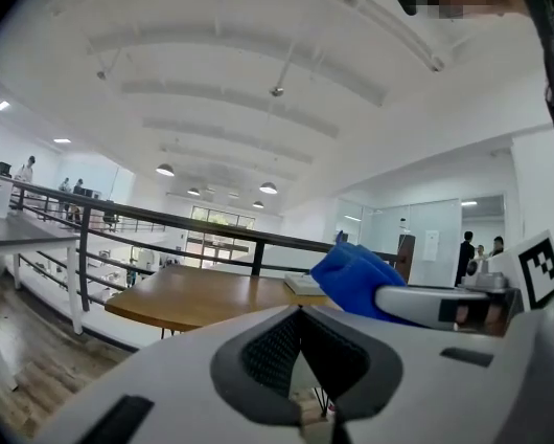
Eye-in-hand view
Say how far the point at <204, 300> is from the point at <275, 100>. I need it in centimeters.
361.5 cm
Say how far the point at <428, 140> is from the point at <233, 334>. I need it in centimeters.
235.3 cm
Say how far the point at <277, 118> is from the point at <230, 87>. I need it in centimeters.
121.2 cm
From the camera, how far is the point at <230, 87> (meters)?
2.637 m
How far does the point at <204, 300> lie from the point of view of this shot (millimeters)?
525 mm
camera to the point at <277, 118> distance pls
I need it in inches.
129.6 in
